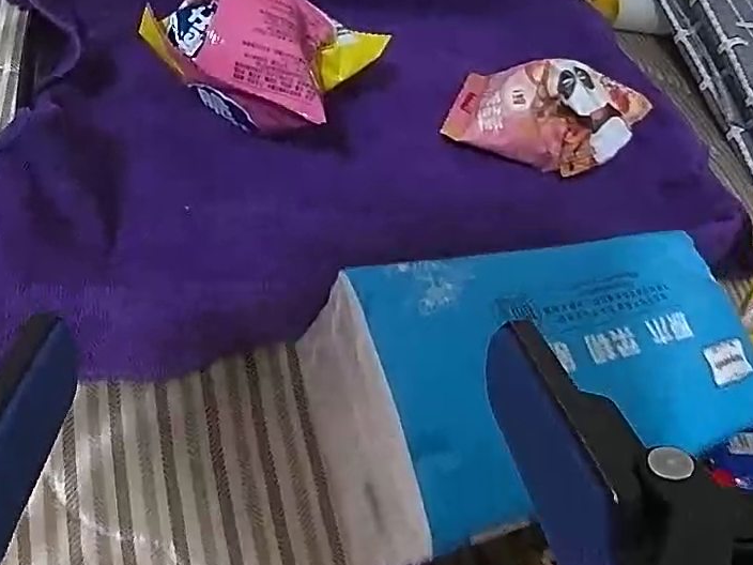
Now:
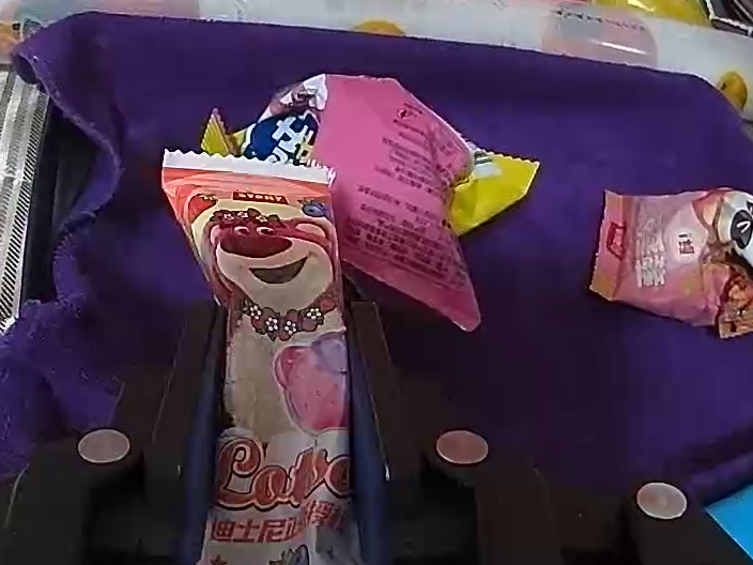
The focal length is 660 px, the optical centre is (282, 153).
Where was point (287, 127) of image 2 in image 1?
[199, 14]
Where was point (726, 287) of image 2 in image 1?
[563, 135]
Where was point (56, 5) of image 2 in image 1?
out of view
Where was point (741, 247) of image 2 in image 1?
[566, 98]
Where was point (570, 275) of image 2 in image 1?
[430, 129]
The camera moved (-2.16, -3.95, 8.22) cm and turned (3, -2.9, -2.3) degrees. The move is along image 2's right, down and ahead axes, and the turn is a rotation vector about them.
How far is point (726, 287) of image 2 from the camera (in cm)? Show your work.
Match in image 1: (563, 135)
Lens distortion: too large to triangulate
Estimated depth: about 20.5 cm
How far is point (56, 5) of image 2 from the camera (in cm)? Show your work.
Match in image 1: out of view, so can't triangulate
Estimated depth: about 24.0 cm
